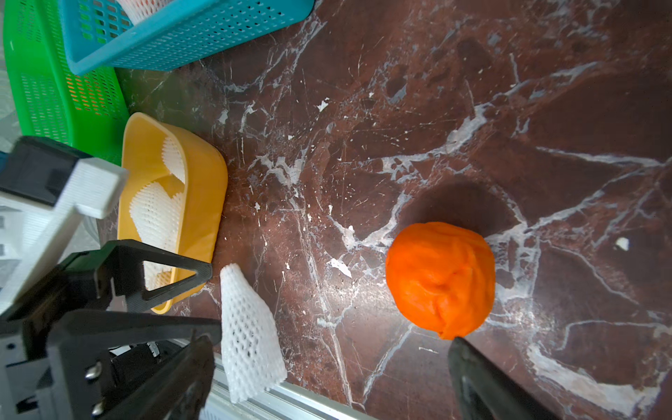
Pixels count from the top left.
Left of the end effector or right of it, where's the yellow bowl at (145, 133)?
Left.
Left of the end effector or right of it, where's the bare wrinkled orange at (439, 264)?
Right.
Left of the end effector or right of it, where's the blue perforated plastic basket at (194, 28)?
Left.
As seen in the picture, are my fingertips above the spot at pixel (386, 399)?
Yes.
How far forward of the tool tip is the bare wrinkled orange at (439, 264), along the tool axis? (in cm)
5.4 cm.
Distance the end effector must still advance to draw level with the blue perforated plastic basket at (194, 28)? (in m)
0.210 m.
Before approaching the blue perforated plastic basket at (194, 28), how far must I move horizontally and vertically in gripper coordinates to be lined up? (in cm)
13.0 cm to the left, then 13.3 cm up.
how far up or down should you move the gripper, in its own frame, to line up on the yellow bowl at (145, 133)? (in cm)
3.2 cm up.
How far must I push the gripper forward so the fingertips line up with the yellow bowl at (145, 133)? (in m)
0.271 m.
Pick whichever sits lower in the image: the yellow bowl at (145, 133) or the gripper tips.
The gripper tips.
